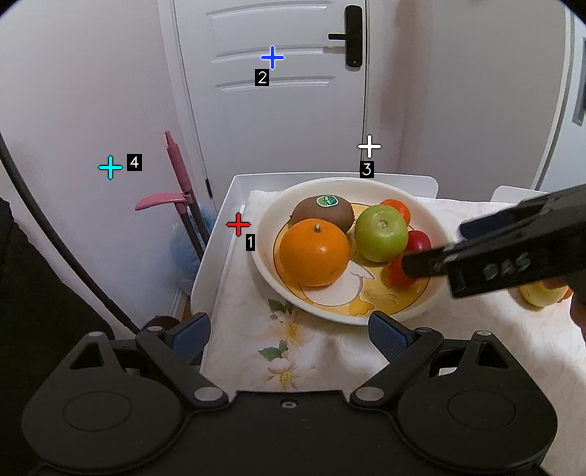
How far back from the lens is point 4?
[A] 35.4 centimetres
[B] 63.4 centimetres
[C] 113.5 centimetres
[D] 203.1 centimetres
[B] 63.4 centimetres
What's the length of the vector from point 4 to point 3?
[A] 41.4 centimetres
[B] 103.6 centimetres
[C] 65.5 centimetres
[B] 103.6 centimetres
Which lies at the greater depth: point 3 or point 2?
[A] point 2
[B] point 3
[B] point 3
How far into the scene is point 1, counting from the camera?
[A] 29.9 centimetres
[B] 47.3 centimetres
[A] 29.9 centimetres
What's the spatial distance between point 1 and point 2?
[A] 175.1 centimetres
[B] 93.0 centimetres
[B] 93.0 centimetres
